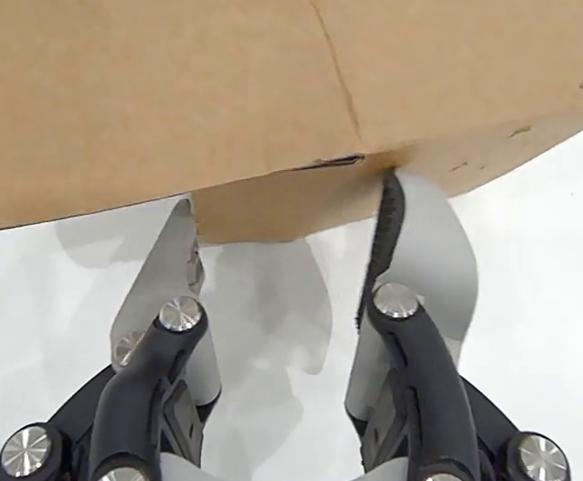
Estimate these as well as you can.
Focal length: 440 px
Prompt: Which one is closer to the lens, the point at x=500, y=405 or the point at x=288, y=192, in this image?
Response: The point at x=288, y=192.

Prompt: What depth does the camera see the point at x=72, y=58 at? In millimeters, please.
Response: 83 millimetres.

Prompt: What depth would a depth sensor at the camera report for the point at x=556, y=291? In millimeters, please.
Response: 182 millimetres.

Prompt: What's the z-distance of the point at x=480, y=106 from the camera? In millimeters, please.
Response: 101 millimetres.

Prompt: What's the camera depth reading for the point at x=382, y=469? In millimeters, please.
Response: 65 millimetres.

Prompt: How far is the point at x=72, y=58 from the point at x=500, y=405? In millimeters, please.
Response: 179 millimetres.

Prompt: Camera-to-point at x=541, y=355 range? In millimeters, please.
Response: 176 millimetres.

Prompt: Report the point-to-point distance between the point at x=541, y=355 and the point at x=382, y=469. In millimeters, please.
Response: 141 millimetres.

